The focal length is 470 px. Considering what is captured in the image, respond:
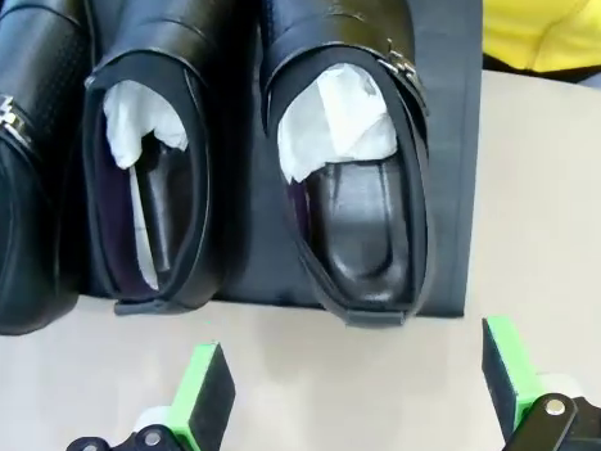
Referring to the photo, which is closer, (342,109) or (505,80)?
(342,109)

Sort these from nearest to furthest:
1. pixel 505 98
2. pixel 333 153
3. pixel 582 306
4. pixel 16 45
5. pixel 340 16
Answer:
pixel 340 16 → pixel 333 153 → pixel 16 45 → pixel 582 306 → pixel 505 98

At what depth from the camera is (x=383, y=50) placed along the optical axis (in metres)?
0.190

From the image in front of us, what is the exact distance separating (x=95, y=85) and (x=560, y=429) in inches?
8.78

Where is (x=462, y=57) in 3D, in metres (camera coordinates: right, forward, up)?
(0.100, 0.264, 0.105)

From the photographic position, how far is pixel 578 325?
1.073 ft

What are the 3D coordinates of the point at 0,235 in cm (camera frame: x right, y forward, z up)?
(-16.9, 22.4, -0.7)

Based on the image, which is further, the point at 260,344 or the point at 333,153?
the point at 260,344

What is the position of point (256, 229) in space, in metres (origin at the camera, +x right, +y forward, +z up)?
(-0.028, 0.296, -0.003)

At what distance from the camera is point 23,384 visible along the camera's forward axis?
37.7 cm

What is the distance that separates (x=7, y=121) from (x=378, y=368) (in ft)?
0.999

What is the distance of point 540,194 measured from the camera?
0.346 meters

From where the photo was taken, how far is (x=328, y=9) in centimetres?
19.9

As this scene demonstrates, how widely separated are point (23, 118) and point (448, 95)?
0.256m

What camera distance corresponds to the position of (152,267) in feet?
0.883

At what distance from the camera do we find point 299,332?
35.4 centimetres

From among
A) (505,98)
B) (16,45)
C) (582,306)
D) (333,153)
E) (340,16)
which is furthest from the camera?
(505,98)

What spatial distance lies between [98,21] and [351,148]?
0.690ft

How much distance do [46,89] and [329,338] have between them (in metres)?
0.266

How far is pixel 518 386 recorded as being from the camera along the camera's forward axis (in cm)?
9.7

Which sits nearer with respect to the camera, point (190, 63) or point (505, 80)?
point (190, 63)

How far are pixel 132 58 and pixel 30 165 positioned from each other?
9.5 centimetres

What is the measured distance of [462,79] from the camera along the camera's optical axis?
0.874ft
